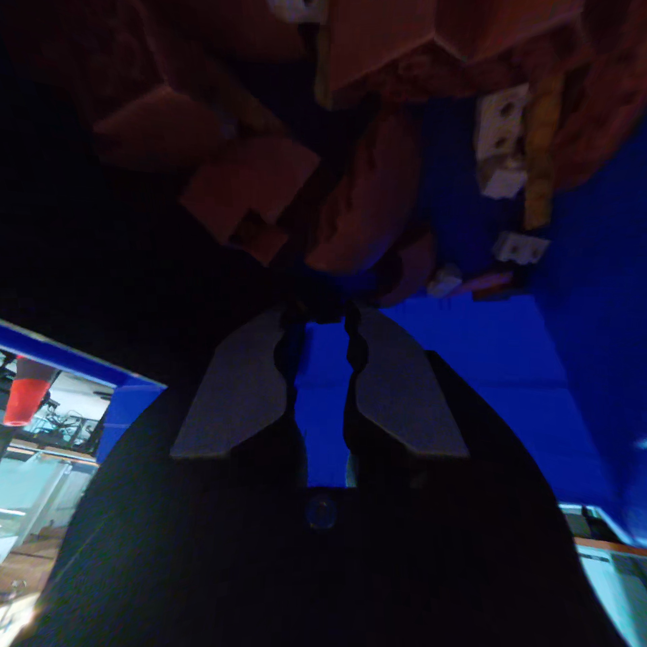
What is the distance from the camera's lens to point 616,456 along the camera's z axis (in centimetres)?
9.0

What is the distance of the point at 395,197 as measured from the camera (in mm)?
83

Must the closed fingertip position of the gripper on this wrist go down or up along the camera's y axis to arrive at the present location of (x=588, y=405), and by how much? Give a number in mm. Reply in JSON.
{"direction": "down", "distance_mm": 40}

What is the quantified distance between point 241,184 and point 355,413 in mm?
76

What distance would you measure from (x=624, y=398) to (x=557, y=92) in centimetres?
8.7

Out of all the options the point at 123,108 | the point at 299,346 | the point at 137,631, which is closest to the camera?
the point at 137,631

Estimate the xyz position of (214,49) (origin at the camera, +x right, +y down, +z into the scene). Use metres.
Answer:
(-0.027, -0.068, 0.067)

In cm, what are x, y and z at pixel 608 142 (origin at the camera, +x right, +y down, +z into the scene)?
(6.5, -4.1, 6.2)

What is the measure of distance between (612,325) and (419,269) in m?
0.06

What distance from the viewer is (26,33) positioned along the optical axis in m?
0.06

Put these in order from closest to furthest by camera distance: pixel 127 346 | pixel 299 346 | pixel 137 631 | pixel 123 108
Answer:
pixel 137 631
pixel 123 108
pixel 127 346
pixel 299 346

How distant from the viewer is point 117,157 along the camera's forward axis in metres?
0.07

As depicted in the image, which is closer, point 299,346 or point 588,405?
point 588,405

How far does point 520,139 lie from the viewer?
8.2cm

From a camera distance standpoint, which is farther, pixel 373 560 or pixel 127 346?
pixel 127 346

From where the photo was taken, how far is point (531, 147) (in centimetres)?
8.0

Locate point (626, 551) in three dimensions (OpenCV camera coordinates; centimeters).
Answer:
(138.2, 104.0, 123.8)

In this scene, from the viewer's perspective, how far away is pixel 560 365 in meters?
0.12

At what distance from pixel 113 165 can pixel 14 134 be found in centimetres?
1.9

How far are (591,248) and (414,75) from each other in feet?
0.24

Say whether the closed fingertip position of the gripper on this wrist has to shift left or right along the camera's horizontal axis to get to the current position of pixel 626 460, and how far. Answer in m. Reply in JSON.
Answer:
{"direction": "right", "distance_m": 0.097}

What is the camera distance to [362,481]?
0.08m

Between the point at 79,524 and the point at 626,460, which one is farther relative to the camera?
the point at 626,460

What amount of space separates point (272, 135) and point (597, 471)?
159 mm

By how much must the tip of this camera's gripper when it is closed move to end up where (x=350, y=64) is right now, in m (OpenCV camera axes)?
(0.007, -0.044, -0.087)

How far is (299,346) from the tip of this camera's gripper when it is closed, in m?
0.03

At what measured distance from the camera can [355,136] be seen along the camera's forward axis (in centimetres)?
8.4
